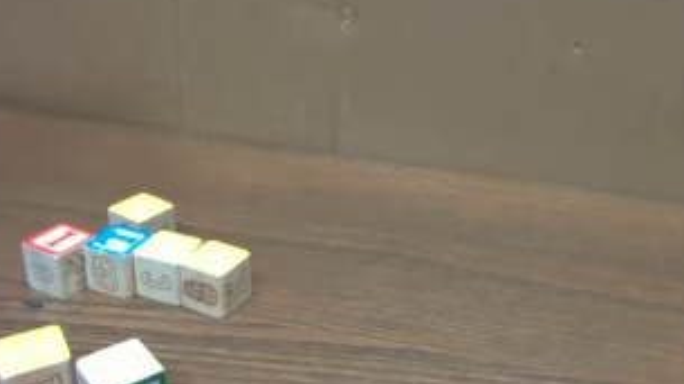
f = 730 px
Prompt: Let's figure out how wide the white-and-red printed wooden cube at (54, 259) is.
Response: I'd say 3.4 centimeters.

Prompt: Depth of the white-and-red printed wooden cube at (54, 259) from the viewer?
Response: I'd say 41.5 centimeters.

